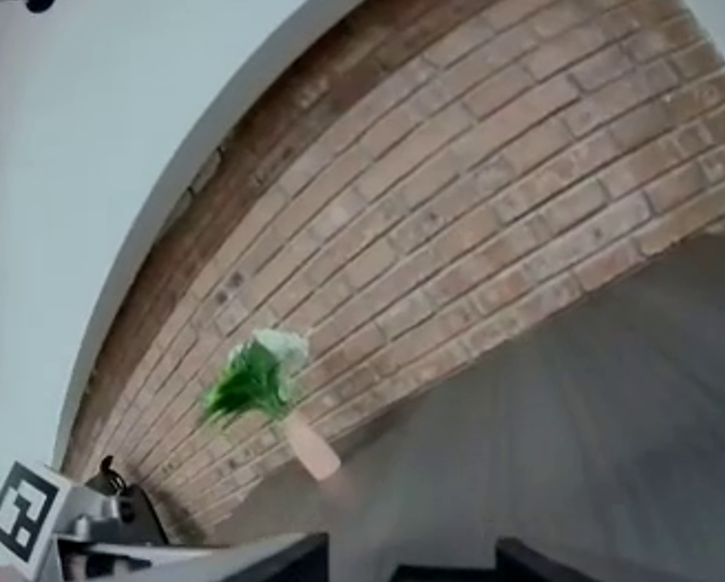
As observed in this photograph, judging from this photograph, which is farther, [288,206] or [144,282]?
[144,282]

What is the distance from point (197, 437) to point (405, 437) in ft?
2.659

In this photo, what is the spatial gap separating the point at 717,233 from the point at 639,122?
0.728ft

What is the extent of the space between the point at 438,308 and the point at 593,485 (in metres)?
0.467

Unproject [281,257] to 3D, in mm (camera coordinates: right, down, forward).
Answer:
(-172, -73, 735)

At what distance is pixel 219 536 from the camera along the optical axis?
2.019 ft

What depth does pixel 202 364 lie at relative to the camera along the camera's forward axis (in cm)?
89.2

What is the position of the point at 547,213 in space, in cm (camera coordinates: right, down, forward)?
(30.4, -14.4, 52.5)

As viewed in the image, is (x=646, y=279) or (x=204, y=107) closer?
(x=646, y=279)

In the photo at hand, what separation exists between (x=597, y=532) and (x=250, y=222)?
78.3 centimetres

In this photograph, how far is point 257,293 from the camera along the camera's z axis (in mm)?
776

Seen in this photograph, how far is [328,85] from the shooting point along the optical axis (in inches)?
25.13

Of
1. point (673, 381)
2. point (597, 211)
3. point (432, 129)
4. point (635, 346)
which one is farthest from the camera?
point (432, 129)

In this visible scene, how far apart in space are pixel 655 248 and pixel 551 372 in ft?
1.102

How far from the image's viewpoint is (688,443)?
13.6cm

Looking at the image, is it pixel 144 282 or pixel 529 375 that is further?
pixel 144 282

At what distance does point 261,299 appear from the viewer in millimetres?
774

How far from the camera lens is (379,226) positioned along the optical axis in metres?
0.644

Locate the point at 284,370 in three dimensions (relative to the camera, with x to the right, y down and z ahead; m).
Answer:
(-0.140, 0.135, 0.576)

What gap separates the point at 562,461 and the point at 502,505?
0.199ft

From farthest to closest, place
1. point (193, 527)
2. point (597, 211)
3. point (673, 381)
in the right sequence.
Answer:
point (193, 527), point (597, 211), point (673, 381)

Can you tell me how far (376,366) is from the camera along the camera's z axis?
69.2 centimetres

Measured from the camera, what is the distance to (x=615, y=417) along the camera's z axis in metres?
0.210
